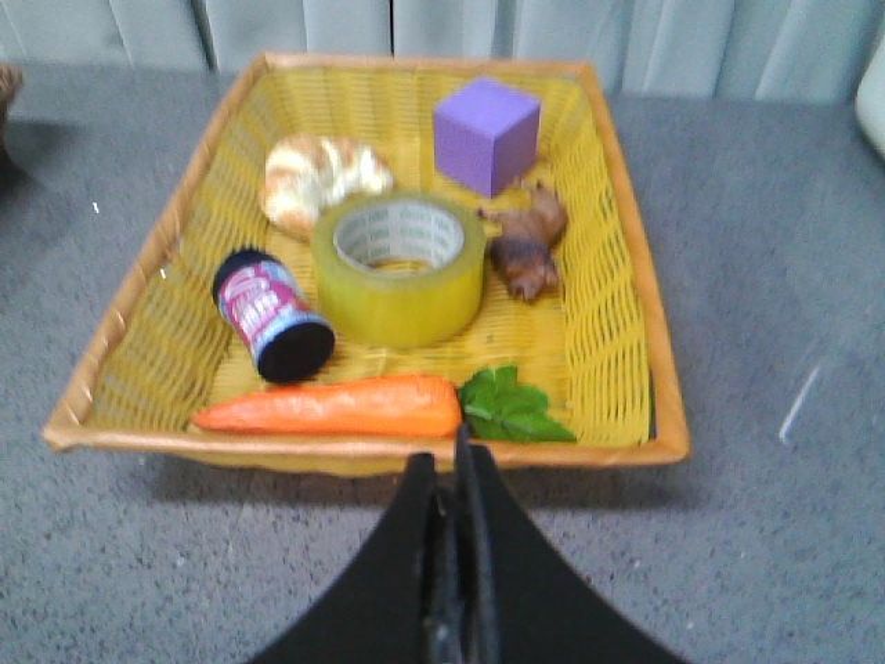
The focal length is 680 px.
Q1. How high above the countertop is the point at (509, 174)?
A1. 2.9 centimeters

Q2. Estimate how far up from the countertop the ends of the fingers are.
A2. 21.3 centimeters

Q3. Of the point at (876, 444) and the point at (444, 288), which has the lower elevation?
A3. The point at (876, 444)

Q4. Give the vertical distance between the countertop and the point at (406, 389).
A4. 4.7 centimeters

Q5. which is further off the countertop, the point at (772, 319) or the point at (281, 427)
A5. The point at (281, 427)

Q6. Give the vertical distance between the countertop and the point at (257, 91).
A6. 6.7 centimeters

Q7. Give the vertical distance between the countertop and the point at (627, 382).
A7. 4.9 centimeters

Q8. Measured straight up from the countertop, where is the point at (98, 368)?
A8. 6.4 centimeters

